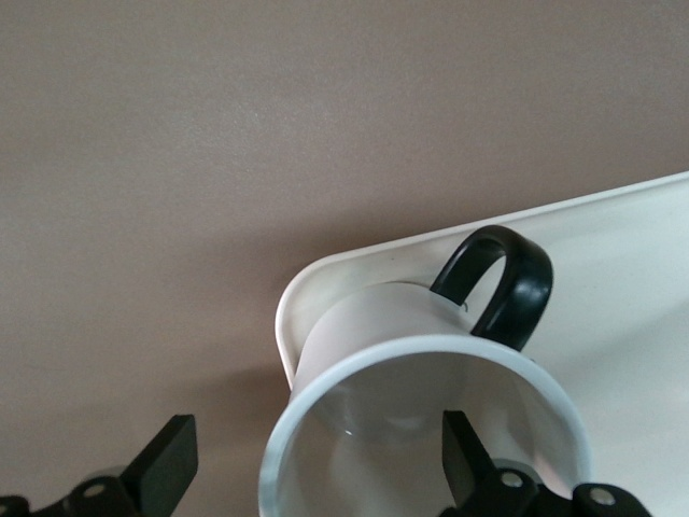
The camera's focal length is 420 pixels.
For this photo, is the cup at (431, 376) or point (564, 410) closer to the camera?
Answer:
point (564, 410)
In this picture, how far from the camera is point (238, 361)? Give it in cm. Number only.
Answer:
20.1
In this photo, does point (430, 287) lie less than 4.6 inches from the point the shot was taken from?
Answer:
no
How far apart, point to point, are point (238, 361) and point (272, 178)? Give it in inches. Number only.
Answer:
3.5
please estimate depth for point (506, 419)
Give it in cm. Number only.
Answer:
17.1
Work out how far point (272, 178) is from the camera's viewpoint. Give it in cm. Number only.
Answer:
18.6
